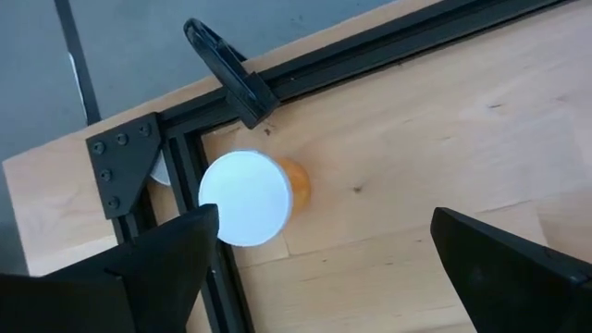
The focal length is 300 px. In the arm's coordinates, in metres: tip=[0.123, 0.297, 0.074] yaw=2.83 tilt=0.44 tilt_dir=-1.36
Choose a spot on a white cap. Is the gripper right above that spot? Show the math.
White cap: pixel (245, 181)
Going straight down, the gripper lands at: (345, 201)
Gap right in the picture ≈ -0.042 m
Gap up in the picture ≈ 0.015 m
Picture right, in the arm's axes = (cos(yaw), sin(yaw)) = (cos(2.83), sin(2.83)) = (-0.952, 0.307)
Picture up, in the arm's axes = (-sin(yaw), cos(yaw)) = (-0.307, -0.952)
Move = gap right × picture right + gap up × picture up = -0.042 × (-0.952, 0.307) + 0.015 × (-0.307, -0.952) = (0.035, -0.027) m
Target = tip + move = (0.123, 0.297) + (0.035, -0.027) = (0.158, 0.270) m
Distance to move = √(0.035² + (-0.027)²) = 0.044 m
Lined up (within 0.02 m)? 0.044 ≥ 0.02, so no
